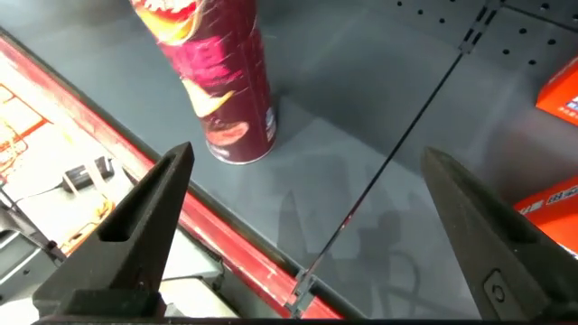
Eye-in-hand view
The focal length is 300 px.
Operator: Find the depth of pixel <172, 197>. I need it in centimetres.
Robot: 9.7 cm
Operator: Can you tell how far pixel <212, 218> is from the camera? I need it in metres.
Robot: 0.259 m
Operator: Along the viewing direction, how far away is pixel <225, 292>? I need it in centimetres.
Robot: 87.9 cm
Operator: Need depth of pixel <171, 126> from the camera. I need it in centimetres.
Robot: 31.1 cm
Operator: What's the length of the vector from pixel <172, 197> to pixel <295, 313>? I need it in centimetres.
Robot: 18.3 cm
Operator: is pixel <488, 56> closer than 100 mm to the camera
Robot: no
